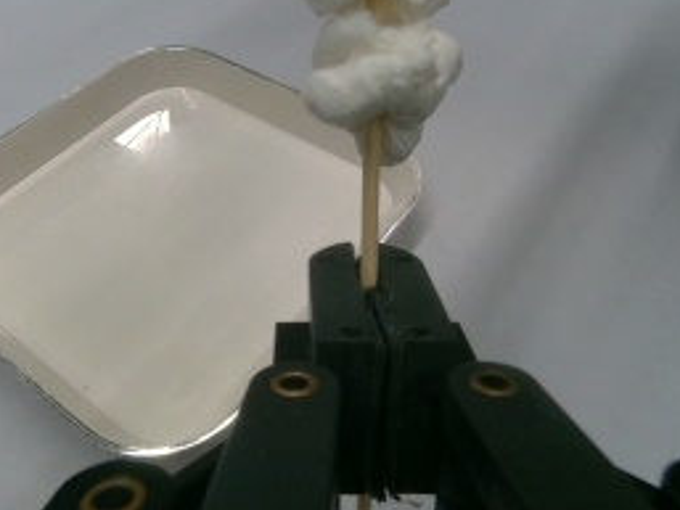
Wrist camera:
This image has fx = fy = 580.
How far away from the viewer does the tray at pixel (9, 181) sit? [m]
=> 0.222 m.
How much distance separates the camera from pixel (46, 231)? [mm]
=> 212 mm.
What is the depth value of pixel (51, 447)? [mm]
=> 164 mm.
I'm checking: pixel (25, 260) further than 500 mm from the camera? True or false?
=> False.
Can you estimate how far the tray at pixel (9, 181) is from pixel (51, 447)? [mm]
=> 115 mm.
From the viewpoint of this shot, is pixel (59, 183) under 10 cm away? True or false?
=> False.
